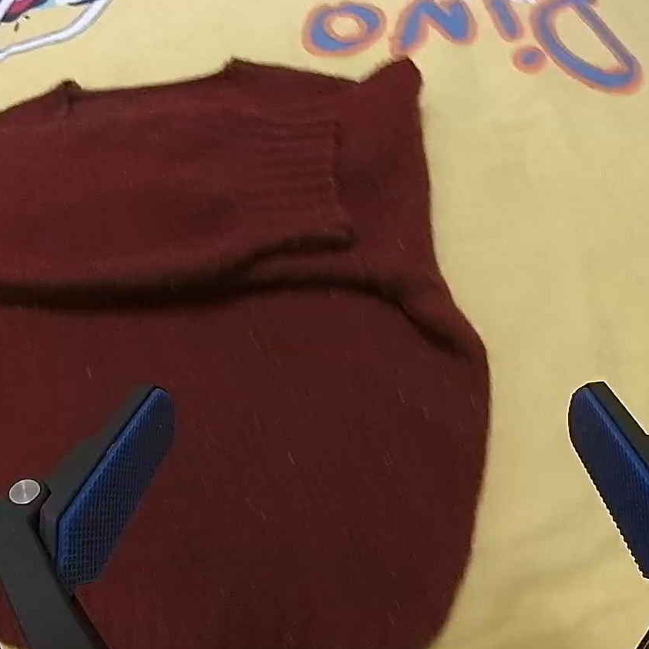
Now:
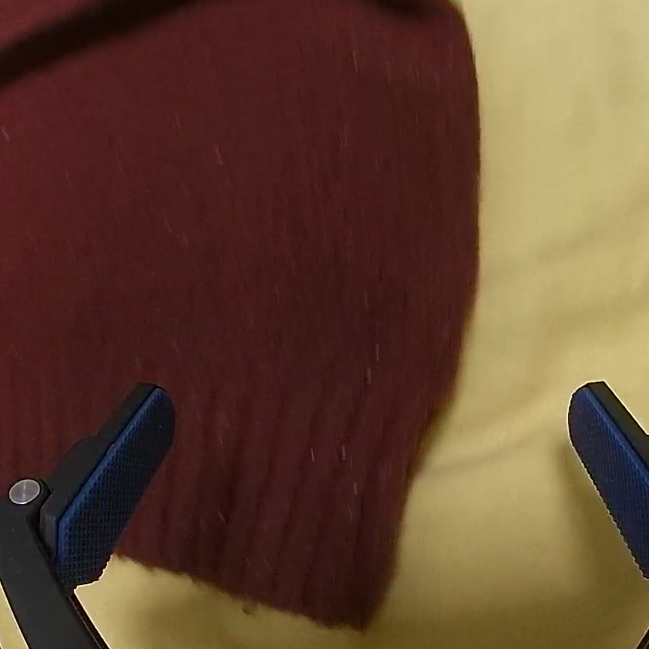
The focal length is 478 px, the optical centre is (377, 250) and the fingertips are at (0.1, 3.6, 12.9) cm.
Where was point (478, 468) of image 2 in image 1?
out of view
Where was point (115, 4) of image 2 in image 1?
[190, 284]
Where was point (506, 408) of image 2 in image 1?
[482, 632]
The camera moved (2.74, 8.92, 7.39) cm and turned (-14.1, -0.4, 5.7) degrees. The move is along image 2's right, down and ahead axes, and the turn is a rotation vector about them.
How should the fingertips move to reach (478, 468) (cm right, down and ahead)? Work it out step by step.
In image 1: out of view, so can't triangulate
Estimated depth ≈ 13.8 cm
Right of the camera ≈ 3.2 cm
Down from the camera ≈ 6.9 cm
From the fingertips = (right, down, depth) − fingertips = (3.2, 6.9, 13.8) − (0.1, 3.6, 12.9) = (3.1, 3.3, 0.9) cm
If I closed now, would that point be between the fingertips? no
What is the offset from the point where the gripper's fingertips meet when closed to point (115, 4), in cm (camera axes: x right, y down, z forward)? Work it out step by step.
In image 1: (190, 284)
Lens distortion: too large to triangulate
Estimated depth ≈ 19.9 cm
Right of the camera ≈ -13.8 cm
Down from the camera ≈ -13.0 cm
From the fingertips = (right, down, depth) − fingertips = (-13.8, -13.0, 19.9) − (0.1, 3.6, 12.9) = (-13.9, -16.6, 7.0) cm
If I closed now, would that point be between the fingertips? no
